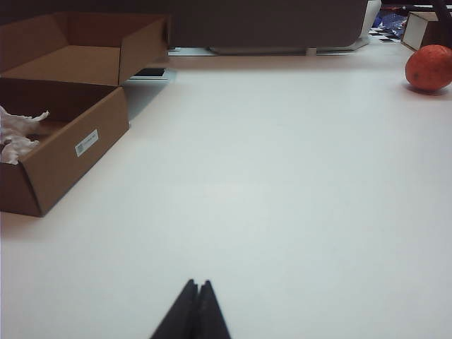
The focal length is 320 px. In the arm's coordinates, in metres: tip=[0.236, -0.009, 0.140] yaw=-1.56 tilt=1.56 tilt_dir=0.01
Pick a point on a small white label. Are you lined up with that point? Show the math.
Small white label: at (88, 141)
Going straight down, the gripper lands: below the image
Error right in the image ≈ -0.153 m
Error up in the image ≈ 0.256 m
Image right, in the arm's axes = (cos(yaw), sin(yaw)) = (cos(-1.56), sin(-1.56)) = (0.011, -1.000)
Image up, in the arm's axes = (-sin(yaw), cos(yaw)) = (1.000, 0.011)
Move = error right × image right + error up × image up = -0.153 × (0.011, -1.000) + 0.256 × (1.000, 0.011) = (0.254, 0.156) m
Target = tip + move = (0.236, -0.009) + (0.254, 0.156) = (0.490, 0.147) m
Length of the move = √(0.254² + 0.156²) = 0.298 m
Lined up (within 0.02 m)? 0.298 ≥ 0.02, so no
